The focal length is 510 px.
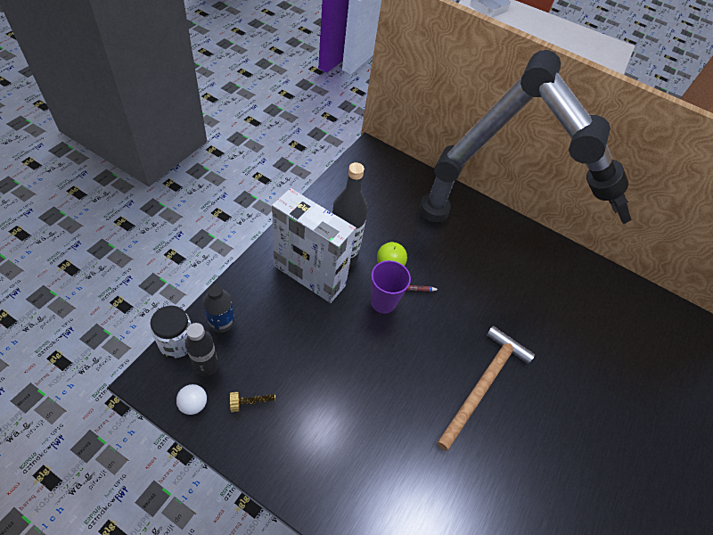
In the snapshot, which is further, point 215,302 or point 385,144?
point 385,144

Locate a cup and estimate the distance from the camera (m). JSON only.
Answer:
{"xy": [389, 282], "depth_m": 1.191}

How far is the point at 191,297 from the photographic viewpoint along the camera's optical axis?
202.8 cm

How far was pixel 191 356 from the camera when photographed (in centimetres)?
98.6

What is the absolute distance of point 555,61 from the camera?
0.969 meters

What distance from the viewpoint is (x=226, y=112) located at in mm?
2654

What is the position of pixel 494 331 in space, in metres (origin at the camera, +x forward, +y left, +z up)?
(1.167, -0.314, -0.145)

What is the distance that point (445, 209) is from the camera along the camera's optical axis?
1349 millimetres

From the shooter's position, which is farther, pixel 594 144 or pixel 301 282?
pixel 301 282

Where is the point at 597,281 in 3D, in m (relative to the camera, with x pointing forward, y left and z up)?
(1.315, -0.619, -0.035)

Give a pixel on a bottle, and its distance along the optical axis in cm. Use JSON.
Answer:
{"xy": [201, 350], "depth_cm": 96.7}

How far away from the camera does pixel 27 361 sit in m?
1.812

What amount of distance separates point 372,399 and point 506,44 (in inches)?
32.37

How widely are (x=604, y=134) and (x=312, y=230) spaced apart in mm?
569

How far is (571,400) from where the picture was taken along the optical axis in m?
1.120

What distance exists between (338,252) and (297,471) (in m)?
0.427

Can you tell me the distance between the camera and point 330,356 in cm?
111.5

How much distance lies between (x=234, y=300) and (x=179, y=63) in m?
1.367

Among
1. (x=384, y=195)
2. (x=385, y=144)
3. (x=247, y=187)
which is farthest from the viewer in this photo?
(x=247, y=187)

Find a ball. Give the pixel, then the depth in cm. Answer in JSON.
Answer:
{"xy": [191, 399], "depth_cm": 97.4}
